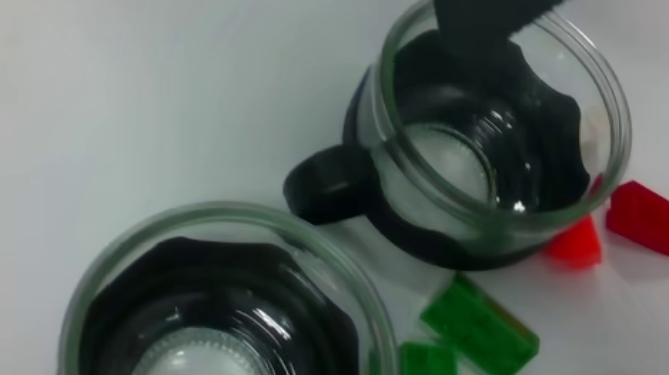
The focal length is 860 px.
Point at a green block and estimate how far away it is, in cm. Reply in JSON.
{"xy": [464, 314], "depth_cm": 25.5}
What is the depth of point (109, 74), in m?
0.262
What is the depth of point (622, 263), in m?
0.285
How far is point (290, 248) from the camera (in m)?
0.213
